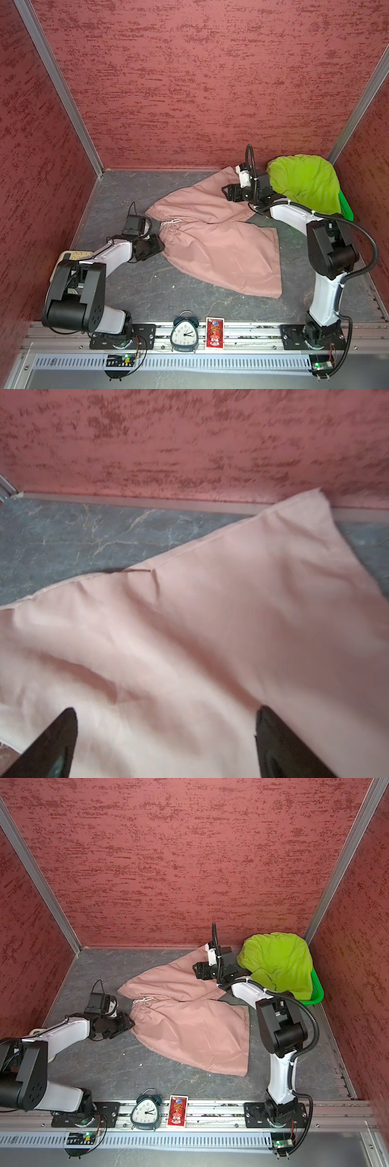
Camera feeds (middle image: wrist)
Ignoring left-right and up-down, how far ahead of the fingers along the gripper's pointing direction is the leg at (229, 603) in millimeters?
156
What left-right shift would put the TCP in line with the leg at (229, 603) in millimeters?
76 right
